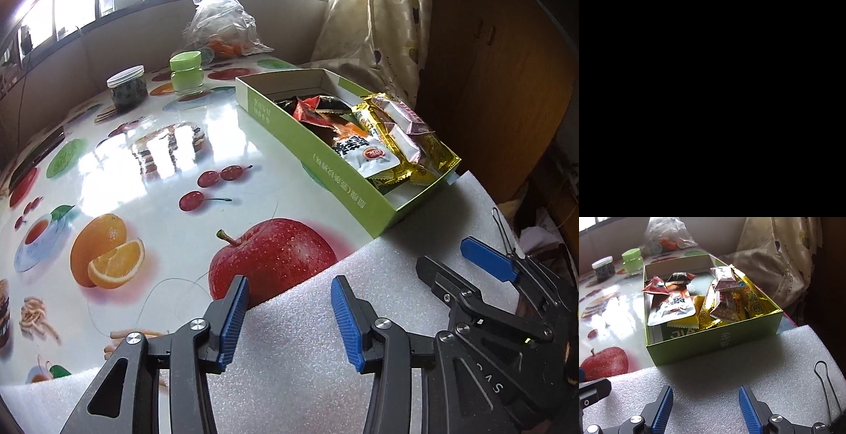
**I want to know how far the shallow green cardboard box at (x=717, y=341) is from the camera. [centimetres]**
14.8 centimetres

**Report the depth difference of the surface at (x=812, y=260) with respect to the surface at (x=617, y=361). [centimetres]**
35.0 centimetres

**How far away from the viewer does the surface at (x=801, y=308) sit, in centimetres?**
65.3 centimetres

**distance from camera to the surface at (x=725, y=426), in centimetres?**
9.8 centimetres

